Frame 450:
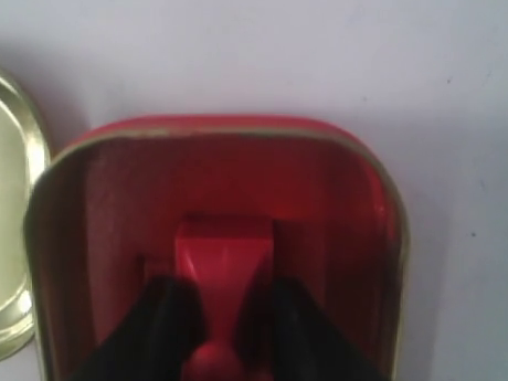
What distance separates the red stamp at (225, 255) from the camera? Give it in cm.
Around 10.5 centimeters.

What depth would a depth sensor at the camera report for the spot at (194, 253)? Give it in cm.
Around 10.5 centimeters.

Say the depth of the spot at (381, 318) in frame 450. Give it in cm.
Around 14.2 centimeters.

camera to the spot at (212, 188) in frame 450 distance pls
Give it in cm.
Around 12.8 centimeters.

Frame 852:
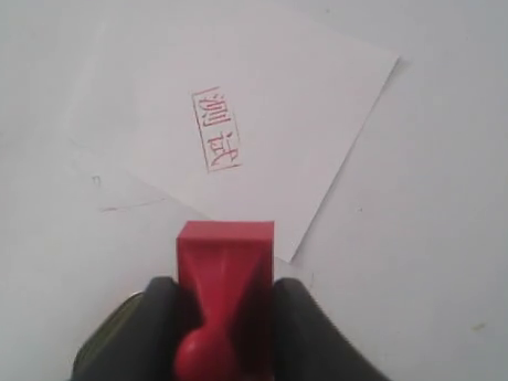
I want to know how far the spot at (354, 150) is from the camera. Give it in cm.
Around 24.9 centimeters.

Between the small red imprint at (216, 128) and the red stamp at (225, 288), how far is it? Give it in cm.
Around 16.8 centimeters.

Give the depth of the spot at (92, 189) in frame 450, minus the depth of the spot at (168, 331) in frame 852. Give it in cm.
2.3 centimeters.

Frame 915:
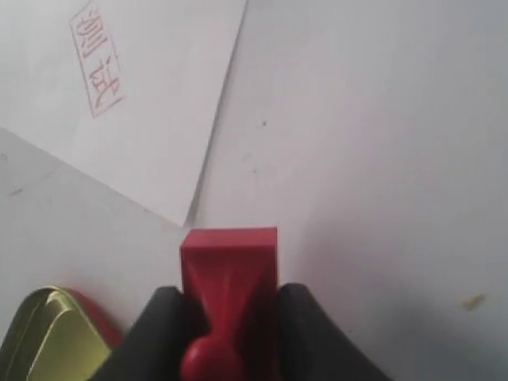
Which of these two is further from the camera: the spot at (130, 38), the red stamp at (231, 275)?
The spot at (130, 38).

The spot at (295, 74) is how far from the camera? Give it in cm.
Around 14.5 centimeters.

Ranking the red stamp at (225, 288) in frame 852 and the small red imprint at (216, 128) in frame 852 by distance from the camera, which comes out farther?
The small red imprint.

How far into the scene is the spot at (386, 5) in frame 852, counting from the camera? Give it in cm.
Around 24.7 centimeters.

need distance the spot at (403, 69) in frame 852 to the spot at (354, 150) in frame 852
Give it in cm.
Around 4.1 centimeters.

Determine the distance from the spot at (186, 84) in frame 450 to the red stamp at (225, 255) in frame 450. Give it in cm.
Around 5.3 centimeters.

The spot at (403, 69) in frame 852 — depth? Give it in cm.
Around 24.4 centimeters.

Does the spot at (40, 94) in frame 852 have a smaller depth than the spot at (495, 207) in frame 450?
No.

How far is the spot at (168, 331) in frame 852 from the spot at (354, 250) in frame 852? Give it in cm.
Around 15.6 centimeters.

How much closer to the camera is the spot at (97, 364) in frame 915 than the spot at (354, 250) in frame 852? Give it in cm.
16.3 centimeters.

